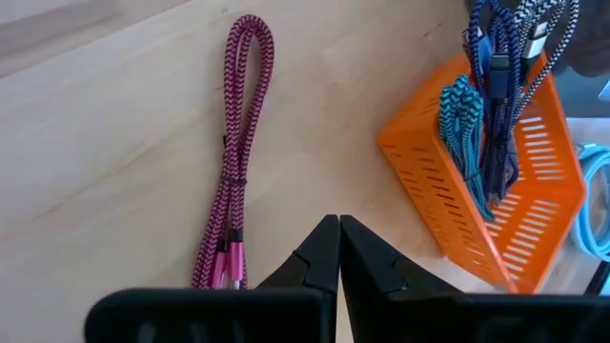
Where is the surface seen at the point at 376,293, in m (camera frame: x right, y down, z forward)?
(0.014, 0.025, 0.064)

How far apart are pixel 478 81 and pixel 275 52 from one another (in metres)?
0.111

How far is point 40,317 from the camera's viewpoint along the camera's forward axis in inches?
4.72

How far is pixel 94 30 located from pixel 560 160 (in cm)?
30.4

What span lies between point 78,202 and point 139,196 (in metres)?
0.022

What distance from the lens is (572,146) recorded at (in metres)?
0.226

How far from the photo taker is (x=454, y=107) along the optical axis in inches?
5.92

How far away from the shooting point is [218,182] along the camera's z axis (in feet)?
0.498

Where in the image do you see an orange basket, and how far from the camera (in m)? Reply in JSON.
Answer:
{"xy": [431, 179], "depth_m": 0.183}

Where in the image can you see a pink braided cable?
(233, 181)

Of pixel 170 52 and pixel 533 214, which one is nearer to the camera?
pixel 170 52

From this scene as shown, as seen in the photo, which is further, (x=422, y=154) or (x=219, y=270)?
(x=422, y=154)

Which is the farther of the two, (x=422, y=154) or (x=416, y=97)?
(x=416, y=97)

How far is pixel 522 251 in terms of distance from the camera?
8.65 inches

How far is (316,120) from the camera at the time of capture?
178 mm

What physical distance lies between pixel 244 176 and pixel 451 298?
0.126 metres

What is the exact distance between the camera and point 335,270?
2.64 inches

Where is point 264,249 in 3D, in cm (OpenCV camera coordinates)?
(-2.3, 4.0, 16.6)

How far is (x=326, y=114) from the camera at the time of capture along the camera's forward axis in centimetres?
18.1
